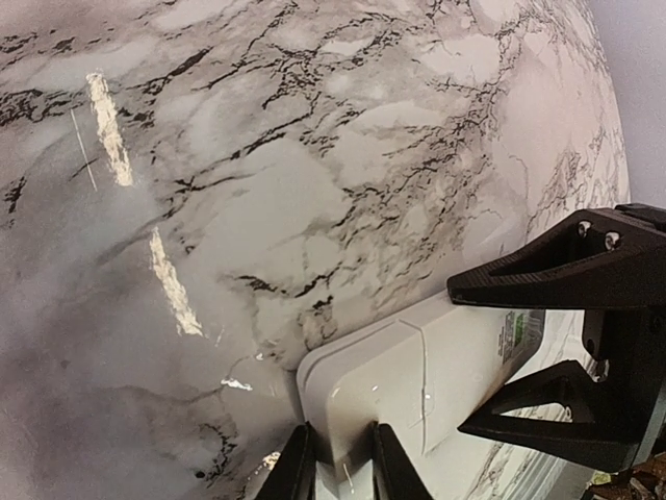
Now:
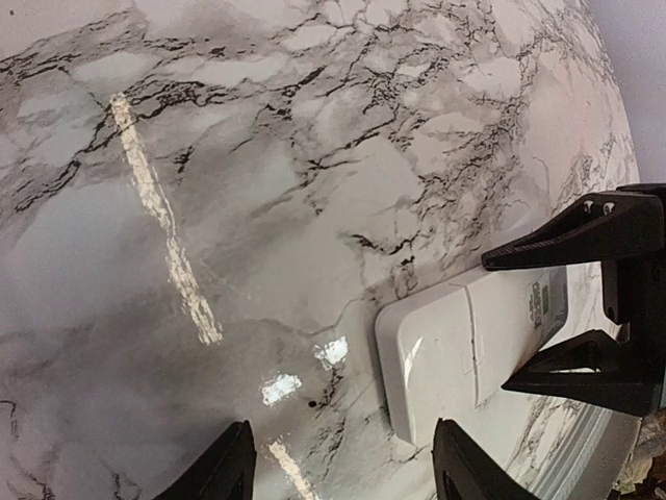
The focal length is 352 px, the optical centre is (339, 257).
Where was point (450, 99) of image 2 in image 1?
[398, 84]
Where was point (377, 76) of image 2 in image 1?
[289, 56]
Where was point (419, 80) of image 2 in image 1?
[355, 60]
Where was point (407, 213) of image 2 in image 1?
[323, 239]
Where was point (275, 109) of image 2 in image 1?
[131, 114]
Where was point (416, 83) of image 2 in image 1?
[350, 64]
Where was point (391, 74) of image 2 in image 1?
[312, 52]
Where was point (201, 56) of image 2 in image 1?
[42, 55]
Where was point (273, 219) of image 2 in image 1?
[126, 264]
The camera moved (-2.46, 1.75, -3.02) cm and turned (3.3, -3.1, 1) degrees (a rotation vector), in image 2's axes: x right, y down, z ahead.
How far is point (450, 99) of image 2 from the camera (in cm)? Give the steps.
Same point in image 1: (398, 84)
Lens distortion: too large to triangulate
Depth by eye ≈ 14.6 cm
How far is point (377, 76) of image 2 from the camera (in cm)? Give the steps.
Same point in image 1: (289, 56)
Lens distortion: too large to triangulate
Depth by eye ≈ 12.2 cm
